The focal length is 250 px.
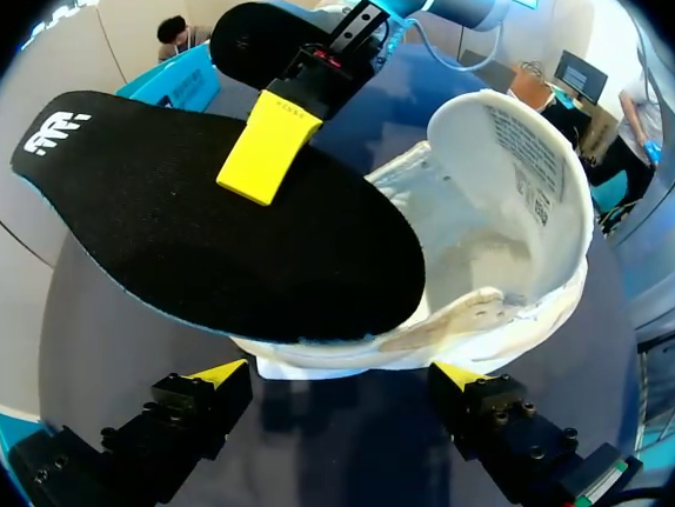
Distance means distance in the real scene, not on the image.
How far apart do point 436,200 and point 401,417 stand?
145 mm

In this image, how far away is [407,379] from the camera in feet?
0.517

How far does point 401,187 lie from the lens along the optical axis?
0.118 m

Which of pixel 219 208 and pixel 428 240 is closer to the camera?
pixel 219 208

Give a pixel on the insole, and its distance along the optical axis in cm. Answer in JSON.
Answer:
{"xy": [189, 235], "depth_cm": 6.5}

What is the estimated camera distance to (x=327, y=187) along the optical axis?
98 millimetres

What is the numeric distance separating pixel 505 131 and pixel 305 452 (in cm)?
21.0

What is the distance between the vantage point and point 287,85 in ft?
0.265

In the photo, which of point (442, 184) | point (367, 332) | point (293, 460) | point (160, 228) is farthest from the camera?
point (293, 460)

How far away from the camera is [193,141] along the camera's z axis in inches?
2.90

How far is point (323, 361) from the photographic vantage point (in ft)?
0.316

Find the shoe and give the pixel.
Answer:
[495, 231]

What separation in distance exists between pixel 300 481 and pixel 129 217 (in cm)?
19.1

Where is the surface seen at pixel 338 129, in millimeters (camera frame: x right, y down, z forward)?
(0, -167, 307)

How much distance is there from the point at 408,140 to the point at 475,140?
24.2cm

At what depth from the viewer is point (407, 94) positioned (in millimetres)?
364

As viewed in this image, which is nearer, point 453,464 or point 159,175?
point 159,175

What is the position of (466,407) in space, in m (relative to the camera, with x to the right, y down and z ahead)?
(0.044, 0.052, 0.064)

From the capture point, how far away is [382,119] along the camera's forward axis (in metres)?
0.318
